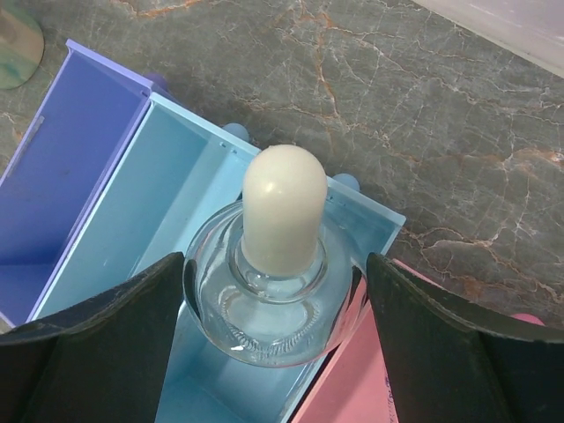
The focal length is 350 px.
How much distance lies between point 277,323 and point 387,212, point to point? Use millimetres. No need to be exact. 68
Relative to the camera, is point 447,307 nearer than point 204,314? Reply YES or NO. YES
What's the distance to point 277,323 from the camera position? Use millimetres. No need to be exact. 130
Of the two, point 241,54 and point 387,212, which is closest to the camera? point 387,212
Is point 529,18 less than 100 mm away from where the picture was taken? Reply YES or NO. NO
